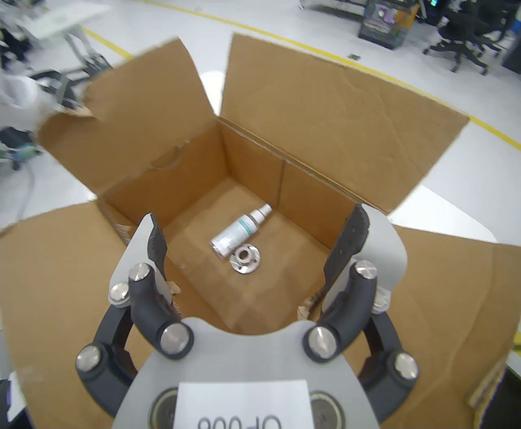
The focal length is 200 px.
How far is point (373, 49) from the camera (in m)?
1.967
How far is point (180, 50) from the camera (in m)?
0.258
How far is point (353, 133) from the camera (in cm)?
21.6
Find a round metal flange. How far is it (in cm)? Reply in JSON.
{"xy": [244, 258], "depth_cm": 36.1}
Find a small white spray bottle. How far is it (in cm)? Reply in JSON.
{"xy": [239, 232], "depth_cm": 36.0}
